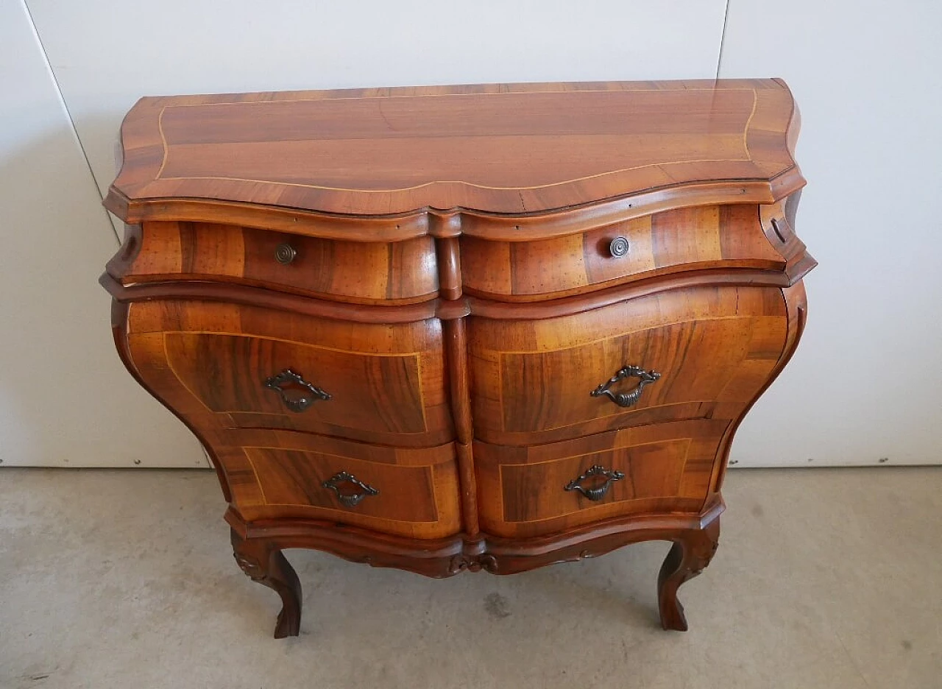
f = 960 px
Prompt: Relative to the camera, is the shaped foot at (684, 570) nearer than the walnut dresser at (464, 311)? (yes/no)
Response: no

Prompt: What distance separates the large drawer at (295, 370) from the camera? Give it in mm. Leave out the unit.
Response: 1297

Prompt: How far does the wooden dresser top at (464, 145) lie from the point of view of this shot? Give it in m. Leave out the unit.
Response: 1.327

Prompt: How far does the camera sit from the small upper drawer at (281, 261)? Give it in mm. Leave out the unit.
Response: 1224

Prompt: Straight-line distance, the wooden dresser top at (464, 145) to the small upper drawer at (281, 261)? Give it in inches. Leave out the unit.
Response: 12.0

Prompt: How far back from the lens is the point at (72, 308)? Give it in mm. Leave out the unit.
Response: 1920

